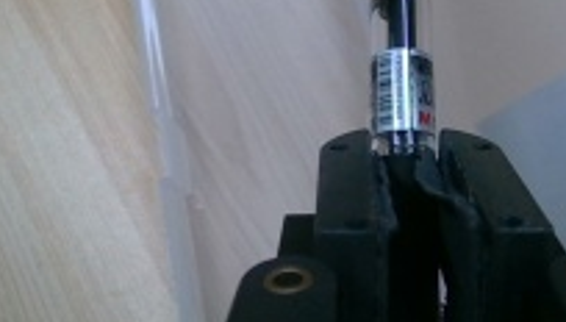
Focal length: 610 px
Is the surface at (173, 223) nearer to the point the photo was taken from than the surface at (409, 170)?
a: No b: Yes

a

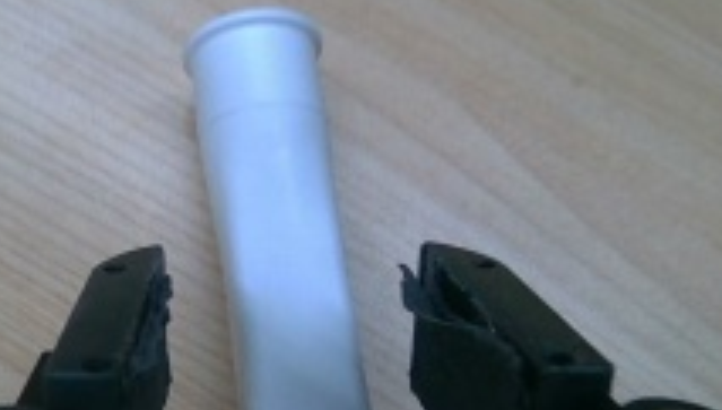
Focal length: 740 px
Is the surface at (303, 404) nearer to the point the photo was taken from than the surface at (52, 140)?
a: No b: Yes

b

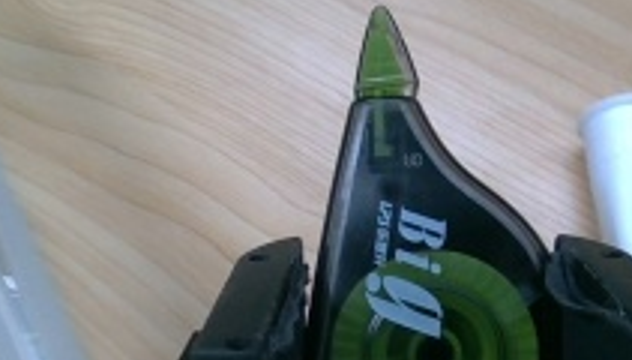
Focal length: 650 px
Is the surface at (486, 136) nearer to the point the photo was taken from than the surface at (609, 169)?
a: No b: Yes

a

